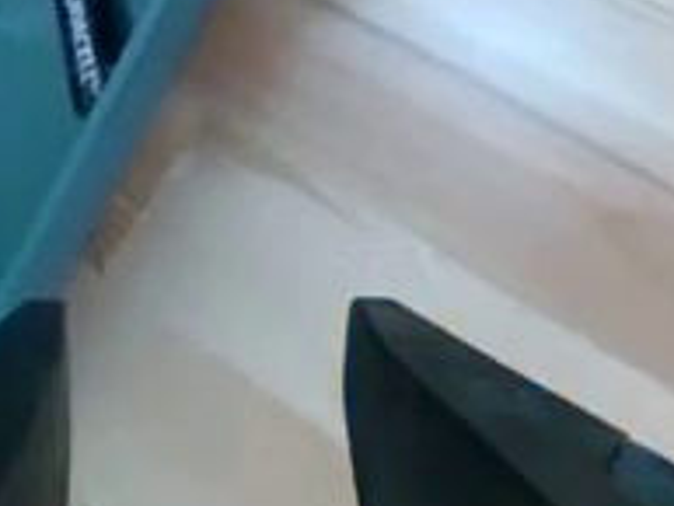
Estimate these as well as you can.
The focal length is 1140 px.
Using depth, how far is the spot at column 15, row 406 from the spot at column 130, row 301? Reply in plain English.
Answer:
Estimated: 6.9 inches.
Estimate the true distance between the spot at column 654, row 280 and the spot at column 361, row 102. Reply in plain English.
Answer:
Estimated: 2.7 inches.
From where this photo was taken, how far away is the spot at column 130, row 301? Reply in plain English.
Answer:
It's 10.0 inches away.
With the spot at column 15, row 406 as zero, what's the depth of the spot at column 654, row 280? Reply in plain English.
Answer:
by 6.3 inches
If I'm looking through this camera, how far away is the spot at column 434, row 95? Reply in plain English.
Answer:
Approximately 9.9 inches.
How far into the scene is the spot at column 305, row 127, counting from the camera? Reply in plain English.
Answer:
That's 10.0 inches.
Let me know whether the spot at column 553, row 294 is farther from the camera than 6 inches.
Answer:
Yes
